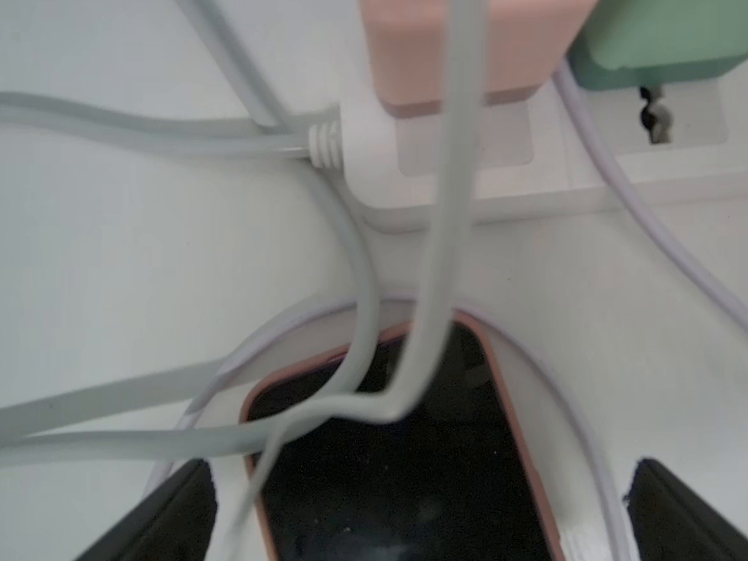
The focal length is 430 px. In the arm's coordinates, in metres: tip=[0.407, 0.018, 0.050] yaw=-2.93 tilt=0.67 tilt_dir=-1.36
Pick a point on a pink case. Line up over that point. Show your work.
Pink case: at (414, 516)
Spot straight below the gripper: (422, 453)
Offset right in the picture ≈ -0.002 m
Offset up in the picture ≈ -0.015 m
Picture right, in the arm's axes = (cos(yaw), sin(yaw)) = (cos(-2.93), sin(-2.93)) = (-0.978, -0.210)
Picture up, in the arm's axes = (-sin(yaw), cos(yaw)) = (0.210, -0.978)
Move = offset right × picture right + offset up × picture up = -0.002 × (-0.978, -0.210) + (-0.015) × (0.210, -0.978) = (-0.001, 0.015) m
Target = tip + move = (0.407, 0.018) + (-0.001, 0.015) = (0.406, 0.033) m
Length of the move = √((-0.001)² + 0.015²) = 0.015 m
Already lined up (within 0.02 m)? 0.015 < 0.02, so yes
